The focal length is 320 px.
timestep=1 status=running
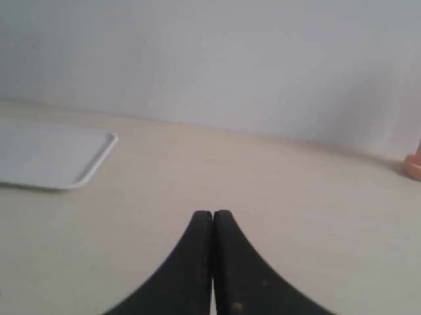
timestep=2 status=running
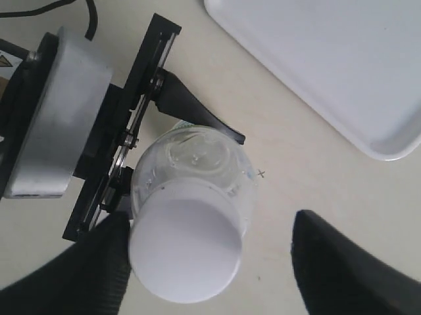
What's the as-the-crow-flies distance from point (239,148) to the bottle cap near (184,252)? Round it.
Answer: 8 cm
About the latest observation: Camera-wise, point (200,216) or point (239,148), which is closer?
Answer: Point (200,216)
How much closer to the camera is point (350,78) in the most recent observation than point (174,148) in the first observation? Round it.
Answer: 29 cm
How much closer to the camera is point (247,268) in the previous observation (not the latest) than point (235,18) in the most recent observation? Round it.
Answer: 26 cm
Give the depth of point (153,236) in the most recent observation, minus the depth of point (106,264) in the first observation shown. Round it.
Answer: -25 cm
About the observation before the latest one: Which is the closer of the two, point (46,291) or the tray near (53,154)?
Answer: Point (46,291)
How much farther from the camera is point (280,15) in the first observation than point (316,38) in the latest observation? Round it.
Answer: 27 cm
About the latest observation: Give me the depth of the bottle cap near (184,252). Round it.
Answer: 11 cm
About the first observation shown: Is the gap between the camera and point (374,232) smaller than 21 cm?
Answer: No
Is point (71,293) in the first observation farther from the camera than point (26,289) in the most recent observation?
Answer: Yes
